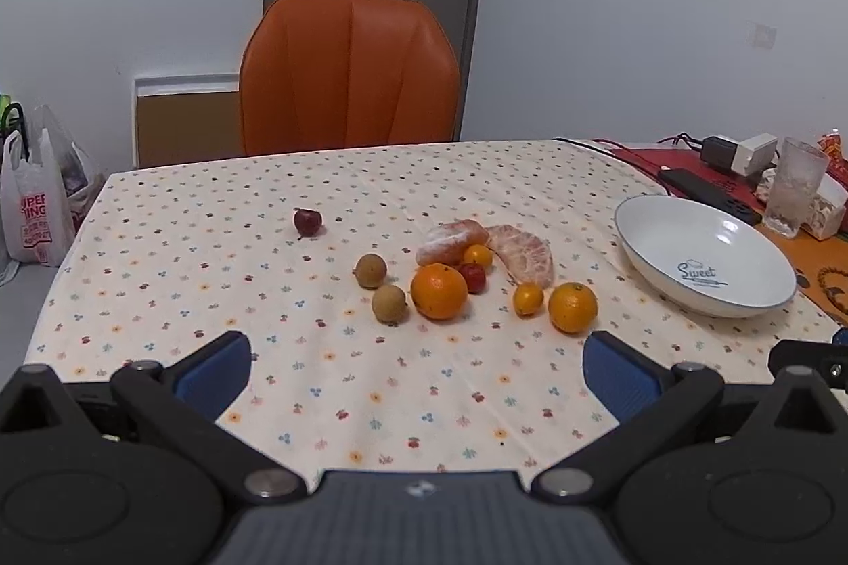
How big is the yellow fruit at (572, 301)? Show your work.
Physical size ≈ 3.9 cm
Edge pixels: (572, 282), (572, 333)
Apparent size = 333 − 282 = 51 px
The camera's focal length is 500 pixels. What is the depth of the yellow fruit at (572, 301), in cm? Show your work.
Distance = focal length × physical size ÷ apparent size = 500 × 3.9 ÷ 51 = 38.2 cm
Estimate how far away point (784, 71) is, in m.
0.840
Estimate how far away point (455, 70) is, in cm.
107.0
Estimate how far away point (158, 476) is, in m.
0.056
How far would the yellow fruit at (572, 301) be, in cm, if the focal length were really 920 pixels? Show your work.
Distance = focal length × physical size ÷ apparent size = 920 × 3.9 ÷ 51 = 70.4 cm
